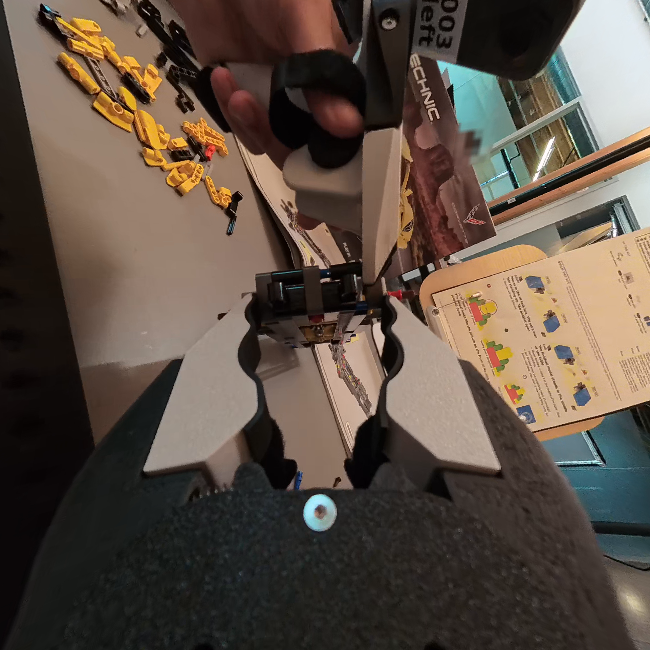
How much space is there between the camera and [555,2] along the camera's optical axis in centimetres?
12.7

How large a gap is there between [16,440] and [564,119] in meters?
5.033

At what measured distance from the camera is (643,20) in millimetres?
2566

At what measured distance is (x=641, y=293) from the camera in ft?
1.566

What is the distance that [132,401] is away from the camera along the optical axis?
0.180 meters

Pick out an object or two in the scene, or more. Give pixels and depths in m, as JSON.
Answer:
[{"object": "open instruction booklet", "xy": [351, 380], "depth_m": 0.437}, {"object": "printed instruction board", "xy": [548, 334], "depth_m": 0.484}]

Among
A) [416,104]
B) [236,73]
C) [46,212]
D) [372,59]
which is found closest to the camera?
[372,59]

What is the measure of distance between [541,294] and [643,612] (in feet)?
16.639

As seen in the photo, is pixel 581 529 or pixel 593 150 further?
pixel 593 150

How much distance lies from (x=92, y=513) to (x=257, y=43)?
0.205 metres

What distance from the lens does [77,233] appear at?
183mm

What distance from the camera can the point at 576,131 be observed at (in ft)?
10.352

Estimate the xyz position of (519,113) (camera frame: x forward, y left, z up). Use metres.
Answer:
(3.587, -2.563, 2.776)

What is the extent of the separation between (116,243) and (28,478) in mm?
154

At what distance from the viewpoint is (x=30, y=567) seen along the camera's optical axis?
114 mm

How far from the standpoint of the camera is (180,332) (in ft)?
0.730

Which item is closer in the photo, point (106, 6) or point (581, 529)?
point (581, 529)

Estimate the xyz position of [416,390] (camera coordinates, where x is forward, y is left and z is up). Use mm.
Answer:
(79, -27, -19)
